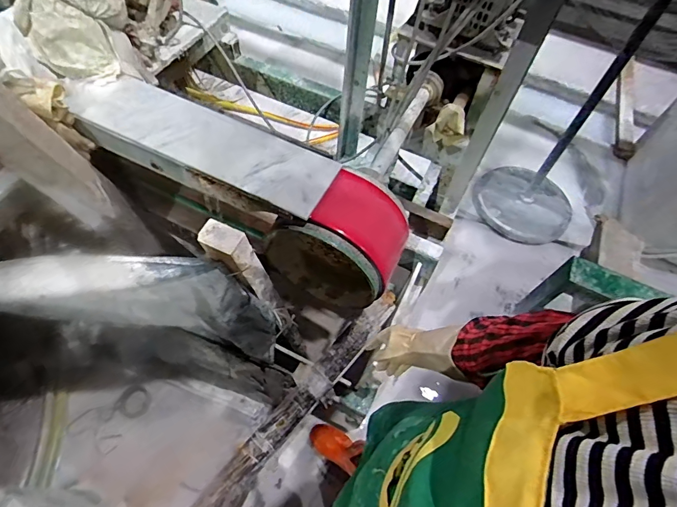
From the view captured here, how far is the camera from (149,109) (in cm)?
84.1

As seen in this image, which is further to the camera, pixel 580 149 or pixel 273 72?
pixel 580 149

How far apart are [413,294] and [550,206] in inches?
36.78

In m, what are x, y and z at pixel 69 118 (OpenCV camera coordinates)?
(-0.536, -0.269, 0.803)

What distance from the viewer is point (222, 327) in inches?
37.43

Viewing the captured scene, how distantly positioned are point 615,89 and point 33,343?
8.815 feet

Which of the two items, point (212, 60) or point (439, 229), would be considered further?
point (212, 60)

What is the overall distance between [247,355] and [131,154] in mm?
590

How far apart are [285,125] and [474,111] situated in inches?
35.92

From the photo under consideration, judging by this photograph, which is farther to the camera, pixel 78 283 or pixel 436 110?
pixel 436 110

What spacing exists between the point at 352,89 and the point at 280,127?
794 mm

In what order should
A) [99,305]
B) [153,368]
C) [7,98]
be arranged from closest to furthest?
[7,98]
[99,305]
[153,368]

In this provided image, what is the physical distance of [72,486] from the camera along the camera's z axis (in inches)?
44.10

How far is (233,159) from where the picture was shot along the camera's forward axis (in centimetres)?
76.9

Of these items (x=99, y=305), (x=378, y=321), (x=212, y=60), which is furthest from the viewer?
(x=212, y=60)

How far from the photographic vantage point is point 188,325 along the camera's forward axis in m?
1.098

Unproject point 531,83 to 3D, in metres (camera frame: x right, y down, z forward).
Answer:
(0.999, -0.880, 2.084)

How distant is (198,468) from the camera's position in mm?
1179

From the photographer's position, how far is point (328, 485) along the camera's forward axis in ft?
3.806

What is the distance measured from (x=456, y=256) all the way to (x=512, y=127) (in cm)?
73.9

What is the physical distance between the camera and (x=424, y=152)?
1.332 meters

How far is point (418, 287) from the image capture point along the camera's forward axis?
3.651 ft

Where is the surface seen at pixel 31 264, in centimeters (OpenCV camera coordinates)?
(-56.4, 2.0, 74.1)
